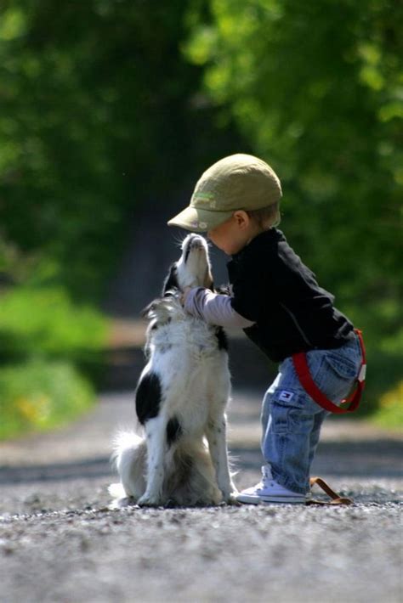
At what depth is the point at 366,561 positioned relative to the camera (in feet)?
30.3

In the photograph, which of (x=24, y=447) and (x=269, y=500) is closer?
(x=269, y=500)

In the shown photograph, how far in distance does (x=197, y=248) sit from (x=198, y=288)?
210 millimetres

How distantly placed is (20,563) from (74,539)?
66 centimetres

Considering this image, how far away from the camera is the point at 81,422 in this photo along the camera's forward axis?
4056cm

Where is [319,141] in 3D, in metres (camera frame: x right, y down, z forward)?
(1.60, -2.17, 35.78)

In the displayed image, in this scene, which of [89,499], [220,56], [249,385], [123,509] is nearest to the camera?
[123,509]

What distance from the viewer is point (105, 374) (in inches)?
2243

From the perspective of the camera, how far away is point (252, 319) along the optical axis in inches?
519

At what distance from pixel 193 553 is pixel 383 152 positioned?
990 inches

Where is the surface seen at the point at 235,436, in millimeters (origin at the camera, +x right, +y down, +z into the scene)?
(432, 1702, 33125)

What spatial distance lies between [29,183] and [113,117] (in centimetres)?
835

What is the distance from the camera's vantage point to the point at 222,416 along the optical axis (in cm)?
1365

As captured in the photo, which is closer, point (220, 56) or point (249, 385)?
point (220, 56)

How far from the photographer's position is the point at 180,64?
71062 mm

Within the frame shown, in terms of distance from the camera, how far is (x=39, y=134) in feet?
160

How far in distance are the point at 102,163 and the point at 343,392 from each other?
40673mm

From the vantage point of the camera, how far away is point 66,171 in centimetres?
5131

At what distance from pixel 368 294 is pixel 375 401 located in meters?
10.7

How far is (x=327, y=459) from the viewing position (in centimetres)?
2686

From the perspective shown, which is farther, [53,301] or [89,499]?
[53,301]

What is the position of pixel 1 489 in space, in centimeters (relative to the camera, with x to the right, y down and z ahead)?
(-165, 155, 2175)

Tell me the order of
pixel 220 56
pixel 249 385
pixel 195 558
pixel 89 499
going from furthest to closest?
pixel 249 385, pixel 220 56, pixel 89 499, pixel 195 558
